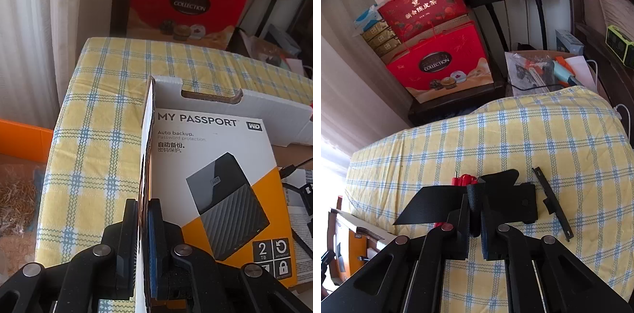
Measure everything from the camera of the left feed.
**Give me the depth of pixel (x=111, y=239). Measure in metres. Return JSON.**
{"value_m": 0.089}

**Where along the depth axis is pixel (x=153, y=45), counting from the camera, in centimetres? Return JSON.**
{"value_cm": 29.7}

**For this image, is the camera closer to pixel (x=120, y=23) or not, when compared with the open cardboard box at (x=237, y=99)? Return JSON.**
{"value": false}

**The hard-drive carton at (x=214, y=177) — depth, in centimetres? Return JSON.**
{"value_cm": 14.8}

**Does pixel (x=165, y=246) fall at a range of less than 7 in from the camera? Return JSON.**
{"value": true}

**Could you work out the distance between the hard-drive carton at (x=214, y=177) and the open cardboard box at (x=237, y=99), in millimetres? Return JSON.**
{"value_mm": 78}

